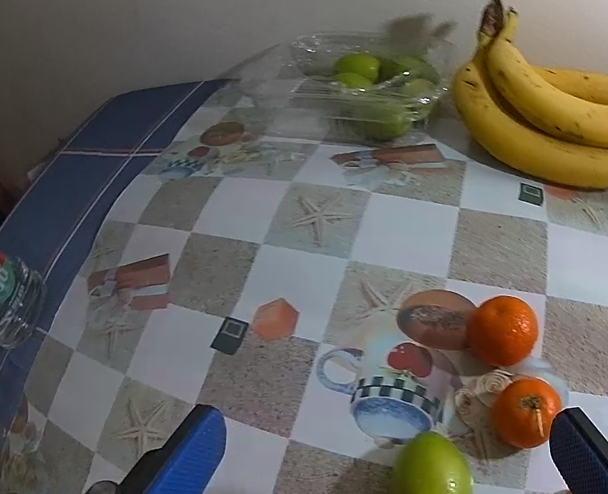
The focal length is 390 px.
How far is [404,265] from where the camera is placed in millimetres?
254

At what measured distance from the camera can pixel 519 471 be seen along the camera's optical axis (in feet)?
0.520

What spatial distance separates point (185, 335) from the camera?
0.858 feet

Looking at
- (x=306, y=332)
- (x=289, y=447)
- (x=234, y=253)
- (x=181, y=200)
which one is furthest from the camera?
(x=181, y=200)

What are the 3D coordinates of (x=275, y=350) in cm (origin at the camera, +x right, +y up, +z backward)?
(-1.9, -6.4, -23.9)

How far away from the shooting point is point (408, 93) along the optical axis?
30.3 centimetres

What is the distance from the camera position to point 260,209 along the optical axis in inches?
12.27

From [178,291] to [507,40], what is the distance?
0.334 metres

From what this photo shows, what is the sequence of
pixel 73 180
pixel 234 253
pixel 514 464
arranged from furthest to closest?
pixel 73 180 → pixel 234 253 → pixel 514 464

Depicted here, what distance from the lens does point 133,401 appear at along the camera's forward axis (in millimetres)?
240

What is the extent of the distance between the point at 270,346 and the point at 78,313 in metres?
0.190

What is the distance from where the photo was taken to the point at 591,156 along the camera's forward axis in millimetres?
242

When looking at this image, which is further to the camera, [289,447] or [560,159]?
[560,159]

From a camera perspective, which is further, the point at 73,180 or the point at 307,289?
the point at 73,180

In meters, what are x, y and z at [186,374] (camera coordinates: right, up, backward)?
(-0.081, -0.081, -0.243)

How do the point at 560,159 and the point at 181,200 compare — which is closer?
the point at 560,159

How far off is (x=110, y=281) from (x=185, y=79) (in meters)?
0.351

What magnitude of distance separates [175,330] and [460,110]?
0.281 m

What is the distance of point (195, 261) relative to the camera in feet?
0.976

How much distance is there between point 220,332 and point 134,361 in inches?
2.87

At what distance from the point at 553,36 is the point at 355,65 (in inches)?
8.24

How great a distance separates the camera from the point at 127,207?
357 millimetres

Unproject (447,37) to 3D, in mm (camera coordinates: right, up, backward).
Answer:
(140, 231, -359)
